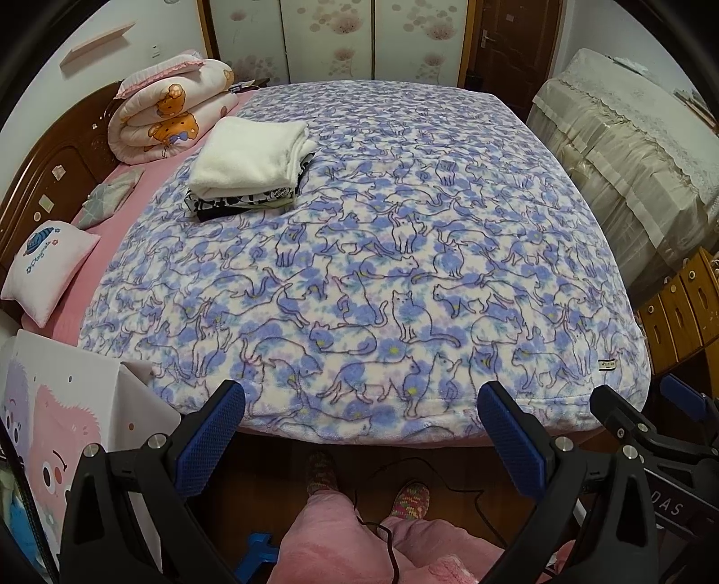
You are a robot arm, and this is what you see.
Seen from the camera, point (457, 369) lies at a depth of 16.9 in.
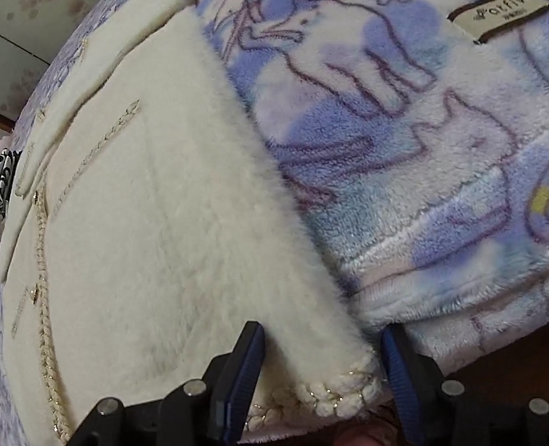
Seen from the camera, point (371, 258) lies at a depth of 4.2 in.
